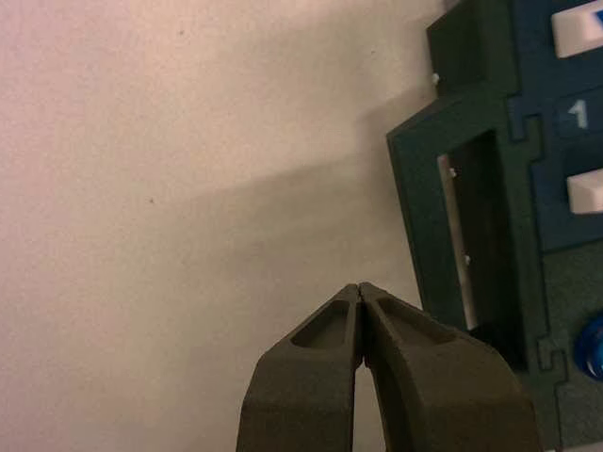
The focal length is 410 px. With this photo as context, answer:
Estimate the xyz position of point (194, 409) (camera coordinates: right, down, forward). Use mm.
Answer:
(-75, 131, 295)

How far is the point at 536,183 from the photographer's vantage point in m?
0.144

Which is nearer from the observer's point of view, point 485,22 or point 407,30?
point 485,22

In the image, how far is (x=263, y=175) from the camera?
242 mm

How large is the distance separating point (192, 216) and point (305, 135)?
85mm

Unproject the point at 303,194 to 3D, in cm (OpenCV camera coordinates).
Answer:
(0.2, -1.9, 24.3)

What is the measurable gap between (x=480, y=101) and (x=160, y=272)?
0.695 ft

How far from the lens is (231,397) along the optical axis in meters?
0.290

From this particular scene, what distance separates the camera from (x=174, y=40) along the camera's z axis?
225 millimetres

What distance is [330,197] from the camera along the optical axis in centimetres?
24.2

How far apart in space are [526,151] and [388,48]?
0.346 ft

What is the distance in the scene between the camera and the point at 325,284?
10.25 inches

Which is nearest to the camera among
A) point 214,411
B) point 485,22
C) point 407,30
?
point 485,22

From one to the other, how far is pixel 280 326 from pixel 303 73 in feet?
0.516

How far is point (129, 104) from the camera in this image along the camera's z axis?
9.35 inches

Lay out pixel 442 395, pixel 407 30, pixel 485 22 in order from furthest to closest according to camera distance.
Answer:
pixel 407 30, pixel 485 22, pixel 442 395

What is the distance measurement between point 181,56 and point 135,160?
0.216 feet

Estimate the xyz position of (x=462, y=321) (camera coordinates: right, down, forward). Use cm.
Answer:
(6.8, 4.1, 16.8)

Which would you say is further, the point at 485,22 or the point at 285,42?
the point at 285,42

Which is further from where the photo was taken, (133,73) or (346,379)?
(133,73)

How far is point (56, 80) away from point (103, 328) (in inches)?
6.14

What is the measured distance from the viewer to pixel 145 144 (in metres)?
0.243

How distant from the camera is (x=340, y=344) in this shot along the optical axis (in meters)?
0.092
